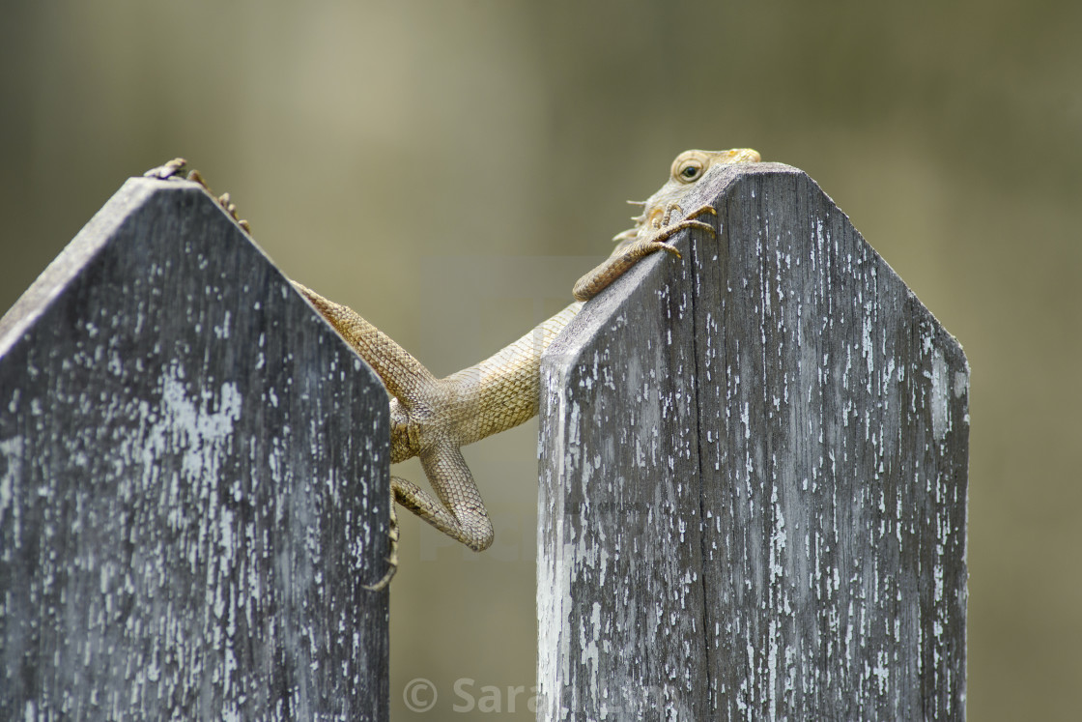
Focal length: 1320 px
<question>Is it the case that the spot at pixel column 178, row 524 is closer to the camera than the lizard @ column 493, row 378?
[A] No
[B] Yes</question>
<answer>[B] Yes</answer>
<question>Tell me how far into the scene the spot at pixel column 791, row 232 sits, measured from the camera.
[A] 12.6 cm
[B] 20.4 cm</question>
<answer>[B] 20.4 cm</answer>
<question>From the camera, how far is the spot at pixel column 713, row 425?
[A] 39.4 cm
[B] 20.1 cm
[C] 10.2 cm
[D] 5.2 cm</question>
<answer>[B] 20.1 cm</answer>
